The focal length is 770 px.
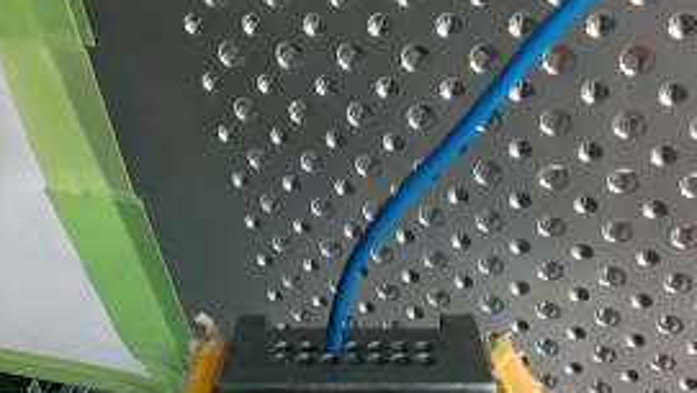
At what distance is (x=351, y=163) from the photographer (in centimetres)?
26.8

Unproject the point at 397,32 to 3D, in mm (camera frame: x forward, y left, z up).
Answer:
(232, -14, 48)

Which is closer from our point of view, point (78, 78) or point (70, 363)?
point (78, 78)

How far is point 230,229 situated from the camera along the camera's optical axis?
0.309m

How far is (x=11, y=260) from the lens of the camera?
0.375m

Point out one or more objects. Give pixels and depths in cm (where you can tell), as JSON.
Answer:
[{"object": "perforated table", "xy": [693, 250], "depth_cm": 25.0}, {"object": "blue cable", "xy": [435, 168]}, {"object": "grey block", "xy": [412, 376], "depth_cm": 11.5}]

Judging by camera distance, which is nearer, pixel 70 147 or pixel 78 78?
pixel 78 78

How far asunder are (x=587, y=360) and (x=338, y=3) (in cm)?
16.6

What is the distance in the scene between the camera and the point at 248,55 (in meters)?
0.253

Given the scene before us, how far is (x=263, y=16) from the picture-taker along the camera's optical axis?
0.794 feet

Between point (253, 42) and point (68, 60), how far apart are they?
7.5 centimetres

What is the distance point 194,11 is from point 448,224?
11.1 centimetres

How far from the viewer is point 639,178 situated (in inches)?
9.43

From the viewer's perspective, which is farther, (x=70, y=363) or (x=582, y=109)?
(x=70, y=363)

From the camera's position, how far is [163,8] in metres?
0.252

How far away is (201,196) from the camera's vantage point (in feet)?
0.991

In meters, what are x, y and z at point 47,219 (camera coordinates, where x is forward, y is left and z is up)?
(0.342, 0.133, -0.010)

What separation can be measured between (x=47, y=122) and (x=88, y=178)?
2.7 cm
